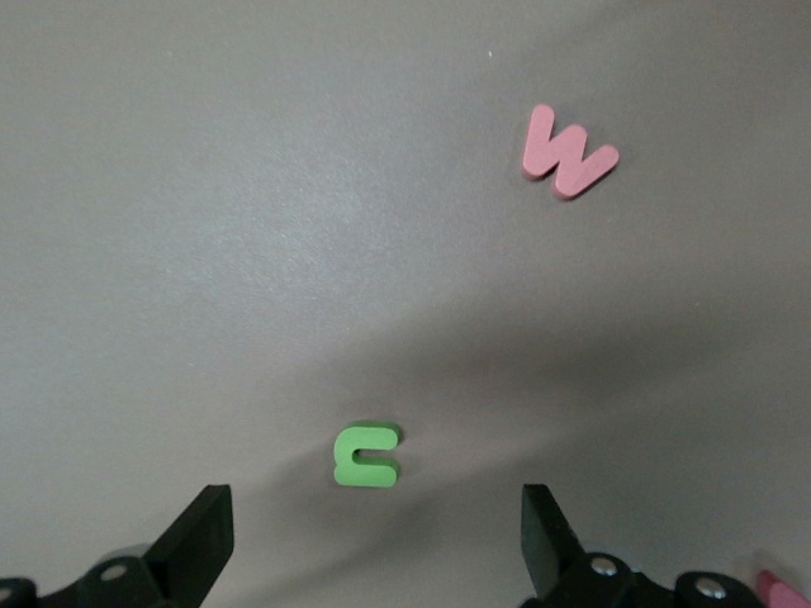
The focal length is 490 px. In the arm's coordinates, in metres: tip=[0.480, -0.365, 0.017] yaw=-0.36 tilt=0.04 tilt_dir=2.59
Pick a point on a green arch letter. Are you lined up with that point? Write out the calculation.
Green arch letter: at (356, 469)
Where the gripper would land: (384, 470)
Offset right in the image ≈ -0.011 m
Offset up in the image ≈ 0.000 m
Image right, in the arm's axes = (cos(yaw), sin(yaw)) = (cos(-0.36), sin(-0.36)) = (0.936, -0.352)
Image up, in the arm's axes = (-sin(yaw), cos(yaw)) = (0.352, 0.936)
Move = offset right × image right + offset up × image up = -0.011 × (0.936, -0.352) + 0.000 × (0.352, 0.936) = (-0.010, 0.004) m
New position = tip + move = (0.480, -0.365) + (-0.010, 0.004) = (0.470, -0.361) m
Distance to move = √((-0.010)² + 0.004²) = 0.011 m
Lined up (within 0.02 m)? 0.011 < 0.02, so yes
